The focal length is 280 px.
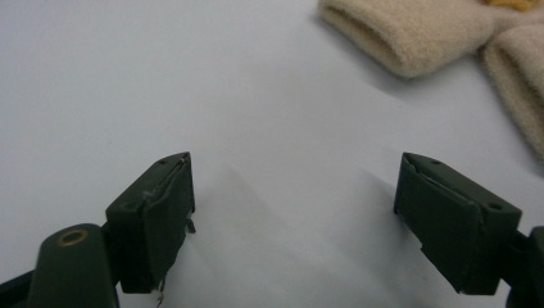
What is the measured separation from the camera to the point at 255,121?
0.411 feet

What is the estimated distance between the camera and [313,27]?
15.5 cm

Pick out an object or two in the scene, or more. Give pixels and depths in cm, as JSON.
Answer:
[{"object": "cream glove cuffs", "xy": [411, 32], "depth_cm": 11.9}]

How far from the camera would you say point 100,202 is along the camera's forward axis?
0.108 metres

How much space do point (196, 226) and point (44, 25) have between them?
15.3 cm

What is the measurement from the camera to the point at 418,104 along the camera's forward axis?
5.09 inches

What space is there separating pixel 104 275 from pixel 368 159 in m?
0.099

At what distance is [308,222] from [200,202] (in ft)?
0.138

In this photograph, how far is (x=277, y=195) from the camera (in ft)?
0.358

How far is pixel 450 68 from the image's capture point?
0.458ft

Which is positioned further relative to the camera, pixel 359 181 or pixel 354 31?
pixel 354 31

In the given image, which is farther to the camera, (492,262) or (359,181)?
(359,181)

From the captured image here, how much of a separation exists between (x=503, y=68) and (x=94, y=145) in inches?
7.41

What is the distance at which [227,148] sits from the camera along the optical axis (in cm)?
11.9

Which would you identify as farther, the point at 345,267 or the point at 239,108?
the point at 239,108

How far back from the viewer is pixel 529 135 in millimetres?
116

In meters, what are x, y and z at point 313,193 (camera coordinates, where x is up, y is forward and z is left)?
(-0.015, 0.109, -0.017)

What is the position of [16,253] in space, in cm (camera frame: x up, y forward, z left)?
(-3.6, 9.9, 9.1)
